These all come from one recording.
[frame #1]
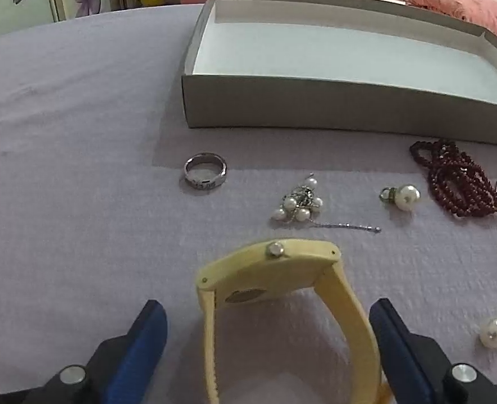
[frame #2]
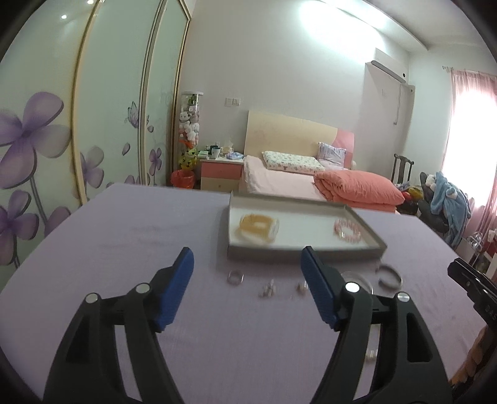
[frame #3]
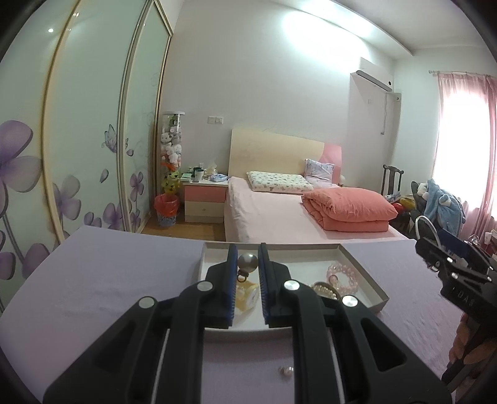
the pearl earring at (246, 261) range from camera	12.0 centimetres
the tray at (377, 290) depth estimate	27.6 centimetres
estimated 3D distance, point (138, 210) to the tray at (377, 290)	187.7 centimetres
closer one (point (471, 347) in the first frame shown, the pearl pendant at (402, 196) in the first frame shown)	point (471, 347) in the first frame shown
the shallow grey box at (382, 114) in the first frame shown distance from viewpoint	18.5 centimetres
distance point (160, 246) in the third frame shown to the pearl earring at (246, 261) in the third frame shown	33.9 centimetres
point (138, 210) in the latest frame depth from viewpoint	162.2 centimetres
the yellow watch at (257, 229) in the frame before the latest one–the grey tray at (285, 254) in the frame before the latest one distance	7.4 centimetres
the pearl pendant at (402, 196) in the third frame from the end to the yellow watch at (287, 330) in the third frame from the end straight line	8.5 centimetres
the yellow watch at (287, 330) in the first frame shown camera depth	11.9 centimetres
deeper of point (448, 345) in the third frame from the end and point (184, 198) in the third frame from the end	point (184, 198) in the third frame from the end
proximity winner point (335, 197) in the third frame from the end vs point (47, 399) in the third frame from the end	point (47, 399) in the third frame from the end
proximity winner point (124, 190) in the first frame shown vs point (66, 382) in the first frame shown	point (66, 382) in the first frame shown
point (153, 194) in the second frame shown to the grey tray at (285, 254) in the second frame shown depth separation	17.4 centimetres
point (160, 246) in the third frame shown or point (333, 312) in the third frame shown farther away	point (160, 246) in the third frame shown
